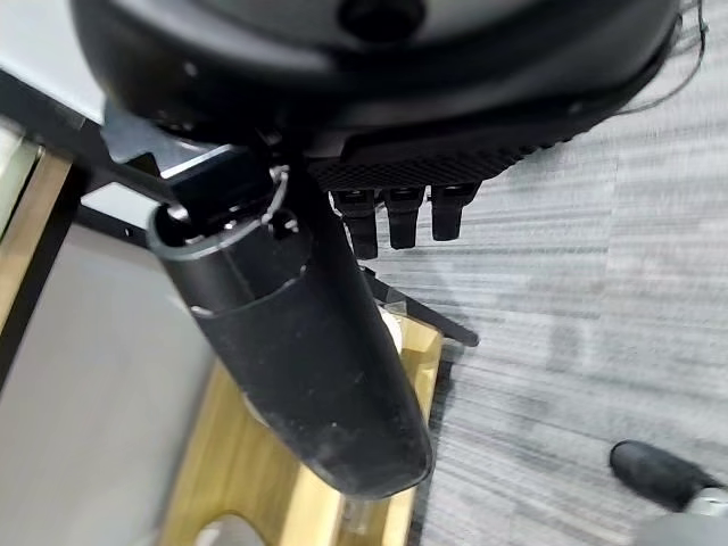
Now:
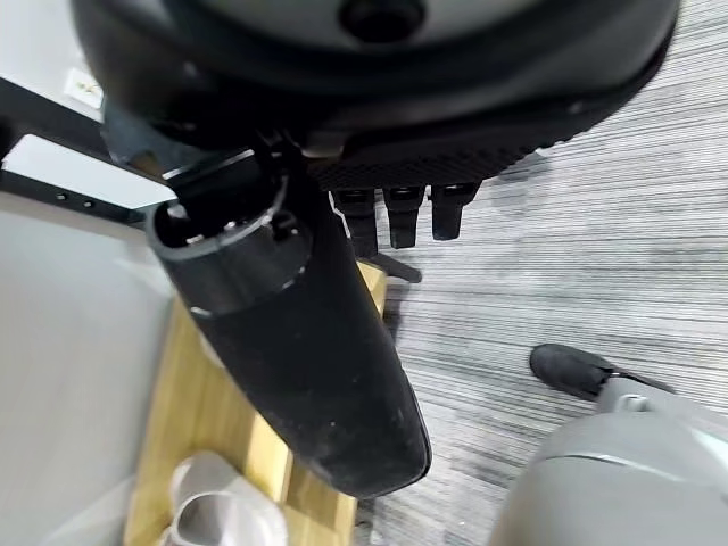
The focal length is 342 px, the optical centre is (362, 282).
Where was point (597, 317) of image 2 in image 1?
[693, 417]
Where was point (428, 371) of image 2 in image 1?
[482, 450]
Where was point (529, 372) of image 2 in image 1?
[608, 472]
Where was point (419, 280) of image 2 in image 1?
[475, 344]
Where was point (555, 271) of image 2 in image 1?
[642, 357]
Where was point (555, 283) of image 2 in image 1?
[642, 371]
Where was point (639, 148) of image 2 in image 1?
out of view
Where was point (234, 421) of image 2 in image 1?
[271, 491]
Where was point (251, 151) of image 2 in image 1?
on the gripper
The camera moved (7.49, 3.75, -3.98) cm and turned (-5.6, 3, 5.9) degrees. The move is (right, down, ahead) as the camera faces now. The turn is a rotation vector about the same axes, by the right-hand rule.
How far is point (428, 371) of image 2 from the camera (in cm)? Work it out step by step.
In image 1: (482, 450)
Lens distortion: small
With the camera's turn undone = (482, 450) rotated by (5.6, -3, -5.9) degrees = (472, 396)
Parallax in x = 472 − 428 = 44 px
Pixels from centre = 472 − 362 = 110 px
Depth = (focal length × move right − pixels from centre × move ahead) / parallax = (342 × 7.49 − 110 × (-3.98)) / 44 = (2561.58 − (-437.8)) / 44 = 2999.38 / 44 = 68.2 cm
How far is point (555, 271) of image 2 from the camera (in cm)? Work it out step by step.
In image 1: (642, 357)
Lens distortion: small
With the camera's turn undone = (642, 357) rotated by (5.6, -3, -5.9) degrees = (614, 294)
Parallax in x = 614 − 555 = 59 px
Pixels from centre = 614 − 362 = 252 px
Depth = (focal length × move right − pixels from centre × move ahead) / parallax = (342 × 7.49 − 252 × (-3.98)) / 59 = (2561.58 − (-1002.96)) / 59 = 3564.54 / 59 = 60.4 cm
